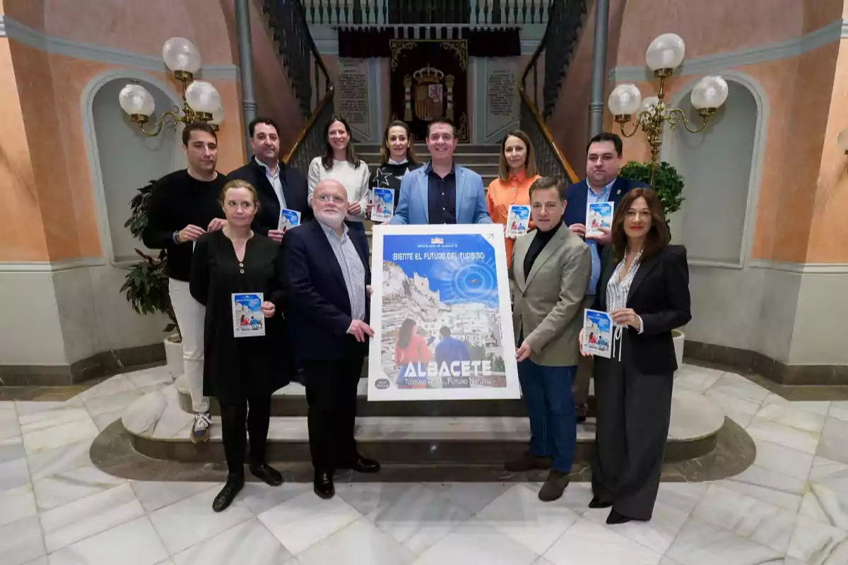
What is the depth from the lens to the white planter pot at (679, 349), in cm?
425.0
